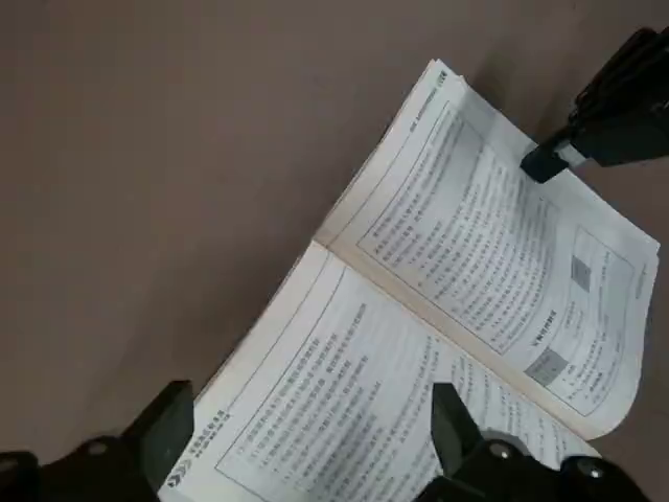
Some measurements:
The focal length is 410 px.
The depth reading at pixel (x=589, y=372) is 26.5 centimeters.
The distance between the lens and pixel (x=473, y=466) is 8.9 centimeters.
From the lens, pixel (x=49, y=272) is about 20.6 centimeters away.
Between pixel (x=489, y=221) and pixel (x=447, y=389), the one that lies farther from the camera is pixel (x=489, y=221).
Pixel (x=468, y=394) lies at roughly 22.7 centimeters from the camera.
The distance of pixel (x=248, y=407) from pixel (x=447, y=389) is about 10.0 centimeters.
